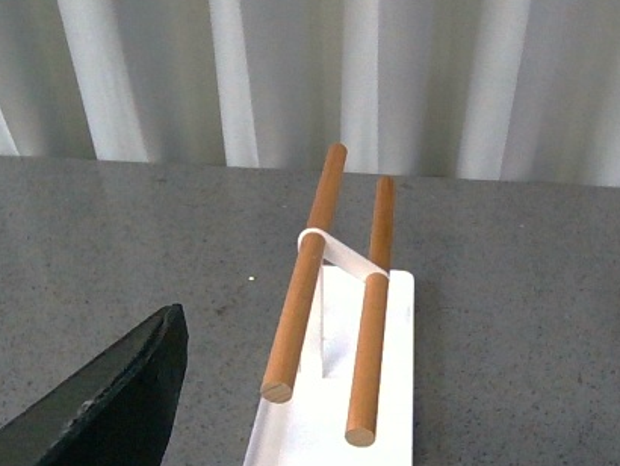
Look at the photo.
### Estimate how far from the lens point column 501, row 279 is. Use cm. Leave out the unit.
54.8

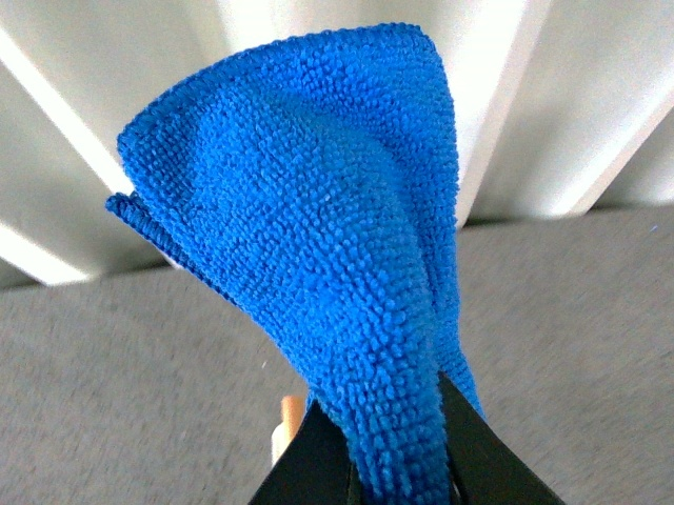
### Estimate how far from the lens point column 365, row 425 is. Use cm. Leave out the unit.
6.6

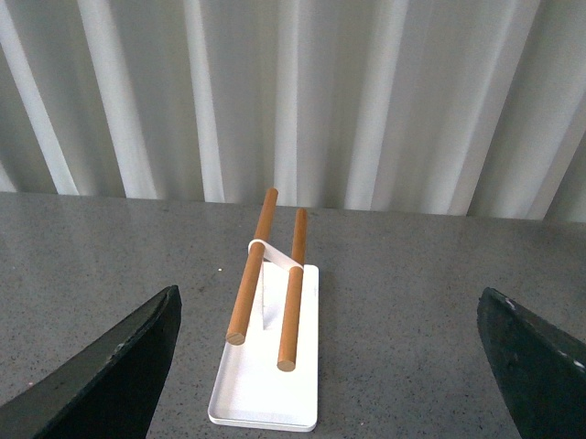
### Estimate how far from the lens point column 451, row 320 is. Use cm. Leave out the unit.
47.4

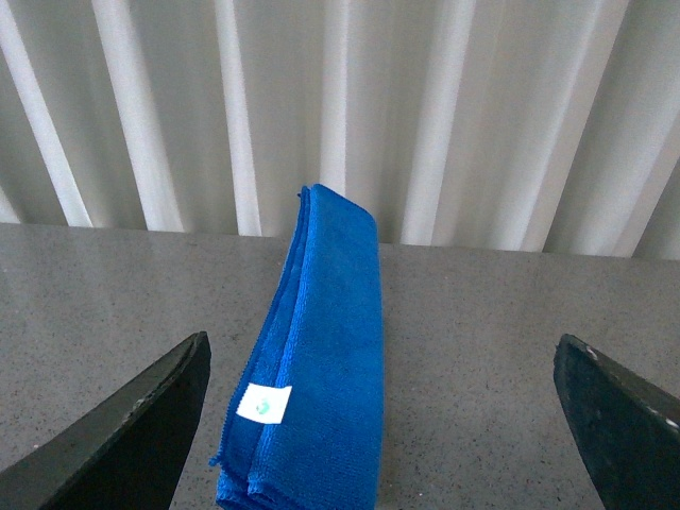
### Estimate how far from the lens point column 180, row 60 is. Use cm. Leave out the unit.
58.7

